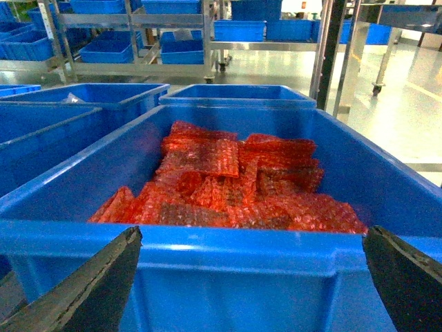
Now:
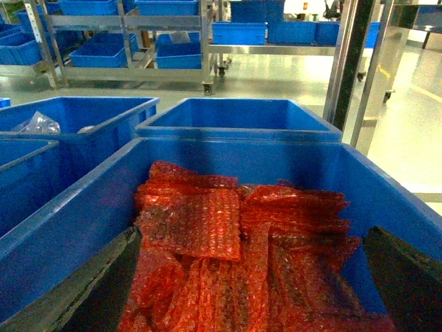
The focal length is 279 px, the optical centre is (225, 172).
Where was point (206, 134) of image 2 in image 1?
[214, 102]
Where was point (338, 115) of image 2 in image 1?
[321, 95]
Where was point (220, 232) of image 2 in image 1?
[224, 161]
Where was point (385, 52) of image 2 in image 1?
[356, 43]
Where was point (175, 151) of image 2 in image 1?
[189, 115]
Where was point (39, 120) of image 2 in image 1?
[72, 99]
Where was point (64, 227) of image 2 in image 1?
[127, 144]
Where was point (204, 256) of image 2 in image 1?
[214, 174]
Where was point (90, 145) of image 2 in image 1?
[123, 113]
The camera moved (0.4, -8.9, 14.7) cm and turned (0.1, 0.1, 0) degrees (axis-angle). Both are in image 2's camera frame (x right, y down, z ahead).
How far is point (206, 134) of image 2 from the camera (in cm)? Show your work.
In image 1: (214, 102)
Lens distortion: small
Corrected for the turn = (214, 102) rotated by (-0.1, -0.1, 0) degrees = (214, 103)
Shift in y = 103 - 134 = -31 px
Pixels from centre = 103 - 172 = -69 px
Depth = (focal length * move down - pixels from centre * move ahead) / shift = (279 * (-8.9) - (-69) * 14.7) / (-31) = (-2483.1 - (-1014.3)) / (-31) = -1468.8 / (-31) = 47.4 cm
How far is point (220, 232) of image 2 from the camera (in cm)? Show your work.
In image 1: (224, 161)
Lens distortion: small
Corrected for the turn = (224, 161) rotated by (-0.1, -0.1, 0) degrees = (224, 161)
Shift in y = 161 - 232 = -71 px
Pixels from centre = 161 - 172 = -11 px
Depth = (focal length * move down - pixels from centre * move ahead) / shift = (279 * (-8.9) - (-11) * 14.7) / (-71) = (-2483.1 - (-161.7)) / (-71) = -2321.4 / (-71) = 32.7 cm
